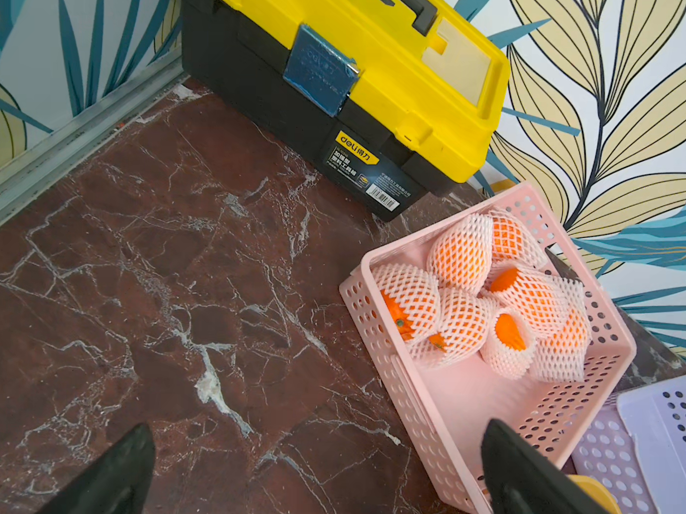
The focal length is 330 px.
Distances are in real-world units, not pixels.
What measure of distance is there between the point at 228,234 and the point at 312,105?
161 millimetres

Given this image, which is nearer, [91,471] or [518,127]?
[91,471]

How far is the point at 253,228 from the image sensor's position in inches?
14.63

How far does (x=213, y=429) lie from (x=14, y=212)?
255 mm

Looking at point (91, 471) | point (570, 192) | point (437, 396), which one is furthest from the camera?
point (570, 192)

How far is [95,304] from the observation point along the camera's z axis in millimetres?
278

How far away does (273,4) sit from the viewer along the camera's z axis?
28.2cm

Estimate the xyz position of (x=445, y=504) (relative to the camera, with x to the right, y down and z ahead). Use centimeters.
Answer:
(10.5, 24.4, 36.5)

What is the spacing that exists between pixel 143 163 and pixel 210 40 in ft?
0.474

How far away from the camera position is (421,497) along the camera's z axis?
0.356 metres

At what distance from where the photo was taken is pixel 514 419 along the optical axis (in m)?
0.437

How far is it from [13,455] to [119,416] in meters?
0.068

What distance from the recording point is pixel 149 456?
0.294ft

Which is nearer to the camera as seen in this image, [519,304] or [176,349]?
[176,349]

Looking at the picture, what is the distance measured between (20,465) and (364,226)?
38.5cm

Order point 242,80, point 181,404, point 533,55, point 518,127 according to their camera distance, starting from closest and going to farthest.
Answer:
point 181,404 → point 242,80 → point 533,55 → point 518,127

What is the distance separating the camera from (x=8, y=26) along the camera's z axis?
0.811ft

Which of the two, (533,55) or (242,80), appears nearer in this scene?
(242,80)

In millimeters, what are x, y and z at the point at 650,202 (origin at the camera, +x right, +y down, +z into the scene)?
(452, -77, 526)

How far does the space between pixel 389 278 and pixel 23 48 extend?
0.393 m

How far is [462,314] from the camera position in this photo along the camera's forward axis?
1.226 feet

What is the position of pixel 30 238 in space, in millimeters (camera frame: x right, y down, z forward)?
(-277, -15, 271)

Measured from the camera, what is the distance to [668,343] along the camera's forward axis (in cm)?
70.6
